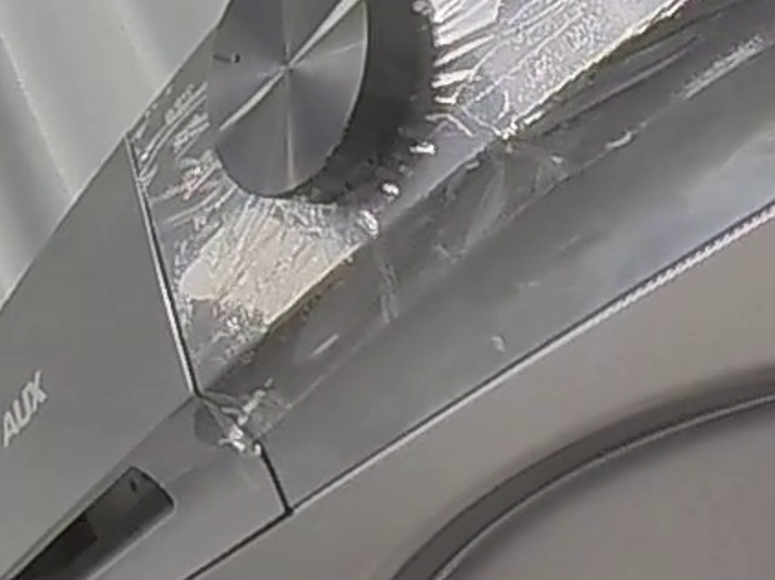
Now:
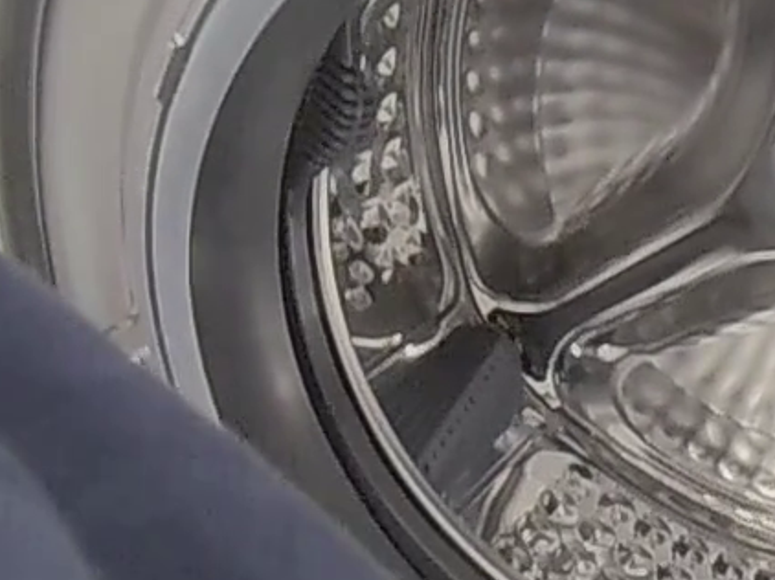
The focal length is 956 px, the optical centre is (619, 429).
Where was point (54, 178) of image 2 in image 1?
out of view
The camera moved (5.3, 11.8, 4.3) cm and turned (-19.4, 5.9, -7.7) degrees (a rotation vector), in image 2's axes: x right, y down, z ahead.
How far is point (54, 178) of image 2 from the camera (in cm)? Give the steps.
In image 1: out of view, so can't triangulate
Depth: about 28.1 cm
